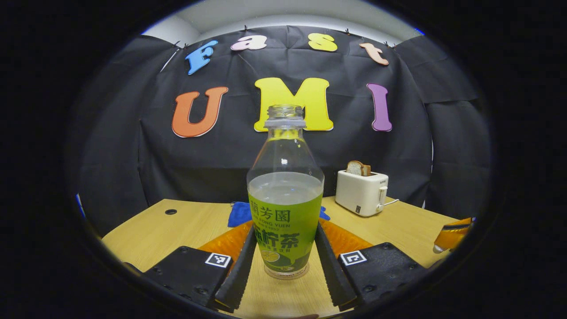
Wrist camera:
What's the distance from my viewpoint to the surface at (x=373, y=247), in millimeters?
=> Approximately 62 millimeters
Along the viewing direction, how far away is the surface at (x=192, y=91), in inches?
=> Approximately 20.1 inches
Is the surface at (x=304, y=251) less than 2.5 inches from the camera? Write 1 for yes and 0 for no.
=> 0
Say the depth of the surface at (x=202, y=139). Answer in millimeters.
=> Approximately 512 millimeters
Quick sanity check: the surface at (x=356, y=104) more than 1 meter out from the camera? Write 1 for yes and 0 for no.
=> 0
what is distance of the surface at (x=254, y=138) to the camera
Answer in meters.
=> Approximately 0.532 meters
